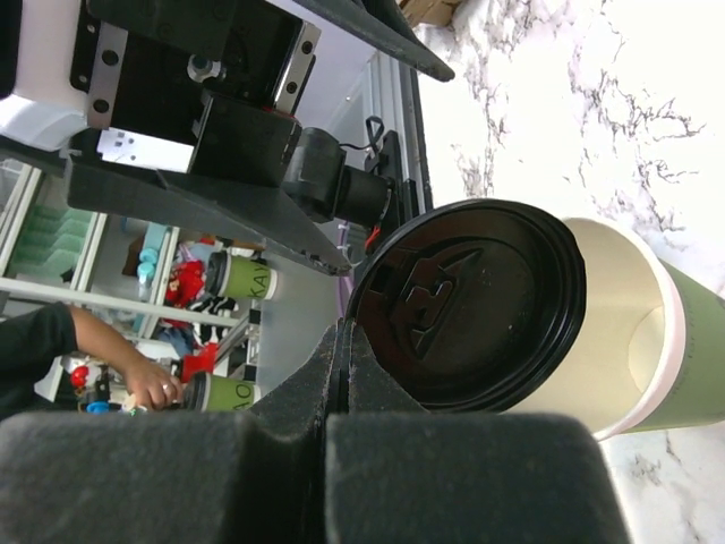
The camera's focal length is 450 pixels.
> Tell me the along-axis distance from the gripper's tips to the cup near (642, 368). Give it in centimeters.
3.0
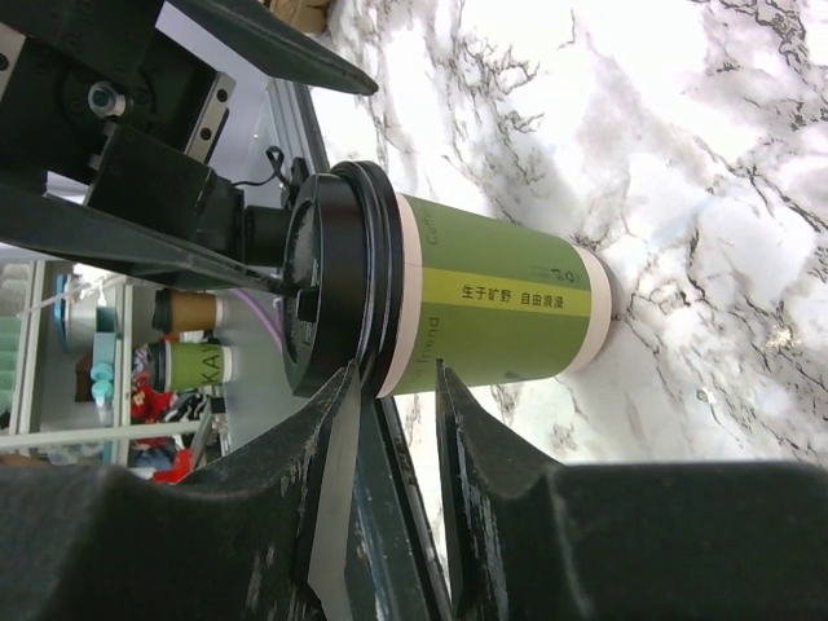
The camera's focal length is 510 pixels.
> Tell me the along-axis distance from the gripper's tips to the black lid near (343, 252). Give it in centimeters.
3.2
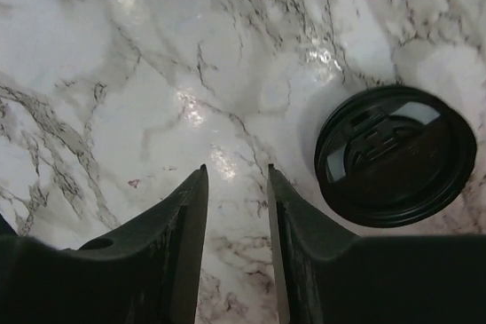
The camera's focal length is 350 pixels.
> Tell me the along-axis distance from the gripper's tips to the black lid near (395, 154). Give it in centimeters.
5.0
